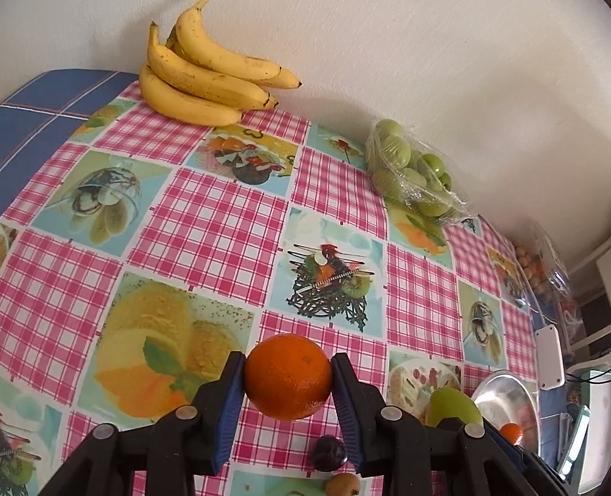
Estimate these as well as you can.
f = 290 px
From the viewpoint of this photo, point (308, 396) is 9.3 cm away.
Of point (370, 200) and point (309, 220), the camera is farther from point (370, 200).
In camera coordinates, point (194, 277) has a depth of 21.4 cm.
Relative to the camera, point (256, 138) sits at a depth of 34.6 cm.
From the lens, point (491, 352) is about 30.9 cm away.
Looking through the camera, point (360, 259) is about 29.4 cm away.
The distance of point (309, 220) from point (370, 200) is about 10.9 cm.
